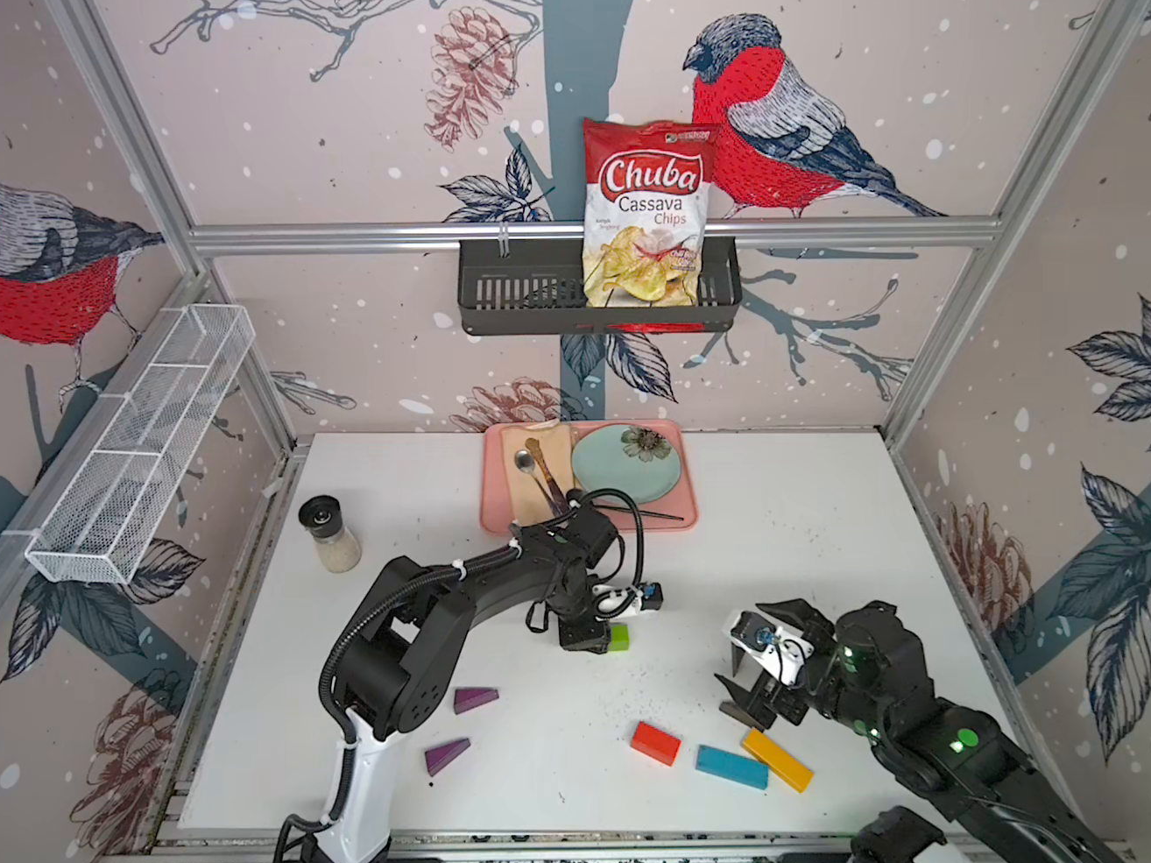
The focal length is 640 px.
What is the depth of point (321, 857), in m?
0.642
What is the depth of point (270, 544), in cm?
110.3
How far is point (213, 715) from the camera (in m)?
0.900
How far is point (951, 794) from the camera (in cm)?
52.0
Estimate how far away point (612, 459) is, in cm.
118.1
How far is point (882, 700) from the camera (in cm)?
56.4
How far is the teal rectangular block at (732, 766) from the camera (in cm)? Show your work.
Endpoints: (695, 755), (768, 777)
Physical size ≈ 9.5 cm
Apparent size = √((768 - 695)² + (777 - 755)²) = 76 px
Depth = focal length · physical size / apparent size = 640 · 9.5 / 76 = 80.0 cm
